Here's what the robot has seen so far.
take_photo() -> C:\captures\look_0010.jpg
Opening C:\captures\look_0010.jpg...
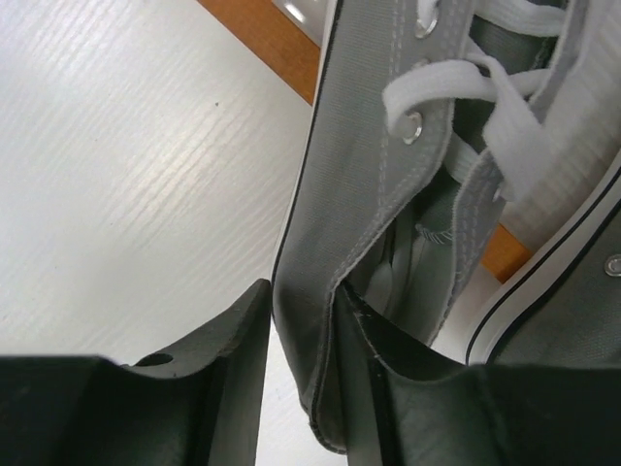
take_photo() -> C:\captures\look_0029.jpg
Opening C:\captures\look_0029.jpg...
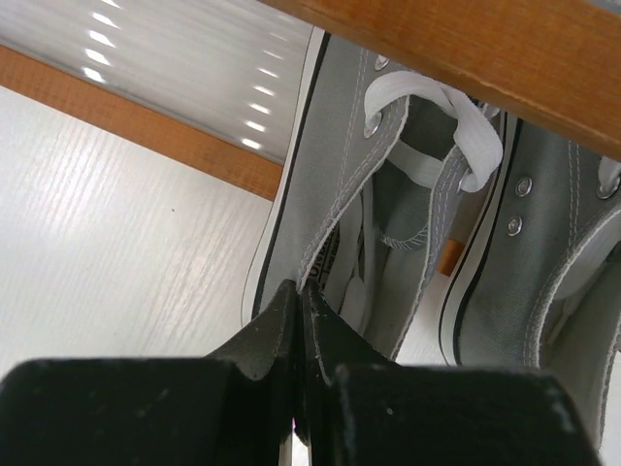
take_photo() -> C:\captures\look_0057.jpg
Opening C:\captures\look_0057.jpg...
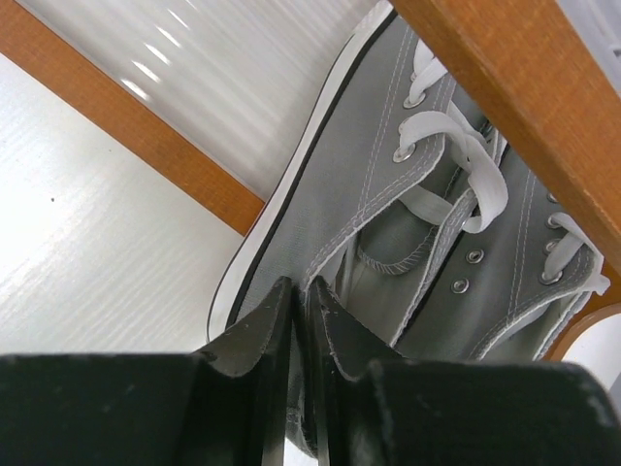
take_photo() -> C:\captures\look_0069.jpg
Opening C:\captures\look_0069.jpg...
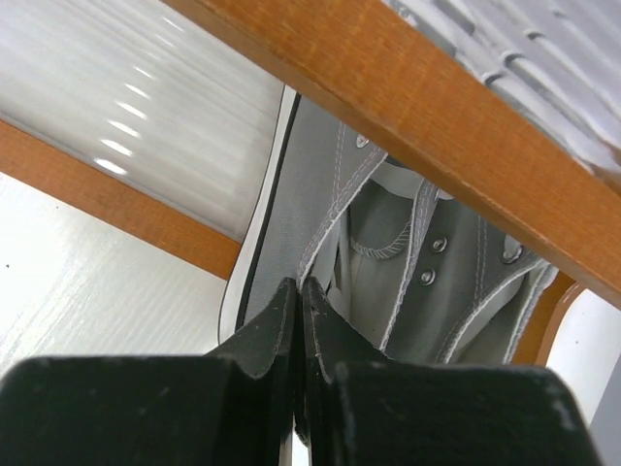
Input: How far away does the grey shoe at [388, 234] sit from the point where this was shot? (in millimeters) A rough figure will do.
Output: Around 170 mm.
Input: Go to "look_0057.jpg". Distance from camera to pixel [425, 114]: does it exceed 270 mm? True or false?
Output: false
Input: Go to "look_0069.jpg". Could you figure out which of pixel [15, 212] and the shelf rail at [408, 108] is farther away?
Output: Farther: pixel [15, 212]
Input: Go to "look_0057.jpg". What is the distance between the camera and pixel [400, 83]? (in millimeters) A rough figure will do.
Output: The camera is 150 mm from pixel [400, 83].
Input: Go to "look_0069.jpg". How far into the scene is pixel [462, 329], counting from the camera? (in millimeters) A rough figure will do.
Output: Close to 157 mm.
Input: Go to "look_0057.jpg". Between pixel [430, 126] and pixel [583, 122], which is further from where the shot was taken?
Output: Pixel [430, 126], I'd say.
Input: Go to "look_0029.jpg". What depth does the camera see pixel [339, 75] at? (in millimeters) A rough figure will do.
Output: 144 mm.
